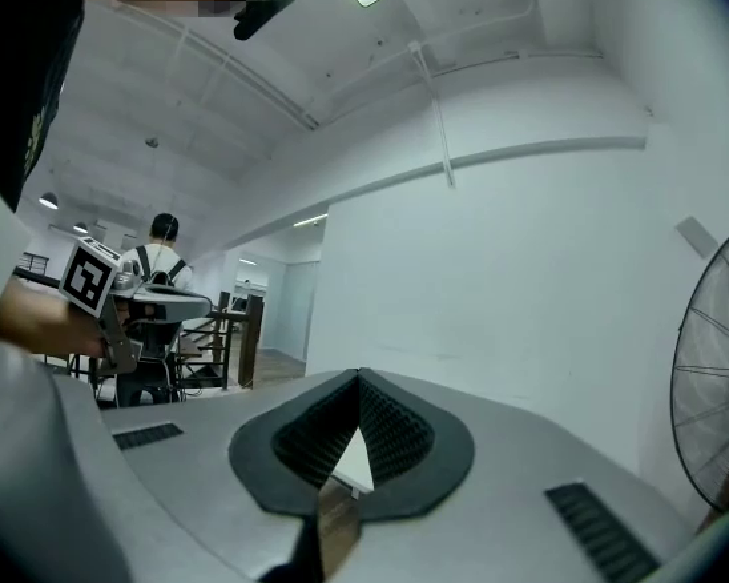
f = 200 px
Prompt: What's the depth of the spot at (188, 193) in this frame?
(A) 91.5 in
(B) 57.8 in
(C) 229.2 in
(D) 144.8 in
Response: D

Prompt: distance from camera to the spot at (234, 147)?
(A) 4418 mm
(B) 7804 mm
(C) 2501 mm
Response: C

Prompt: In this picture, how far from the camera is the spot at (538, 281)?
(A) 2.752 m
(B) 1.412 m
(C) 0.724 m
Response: C

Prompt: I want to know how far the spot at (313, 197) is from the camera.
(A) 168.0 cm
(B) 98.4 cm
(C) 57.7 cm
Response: A

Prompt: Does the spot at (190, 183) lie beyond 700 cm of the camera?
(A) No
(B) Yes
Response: A

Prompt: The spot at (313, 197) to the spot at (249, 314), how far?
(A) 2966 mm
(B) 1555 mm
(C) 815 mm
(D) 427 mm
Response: B

